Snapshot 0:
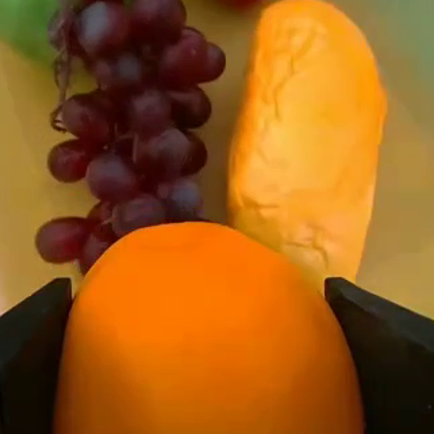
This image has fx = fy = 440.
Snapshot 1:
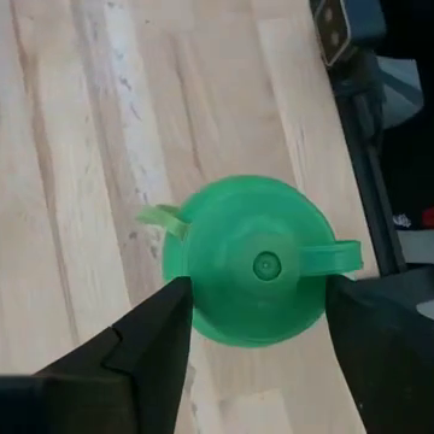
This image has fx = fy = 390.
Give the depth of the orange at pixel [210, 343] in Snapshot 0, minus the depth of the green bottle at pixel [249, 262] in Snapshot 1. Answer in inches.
-1 inch

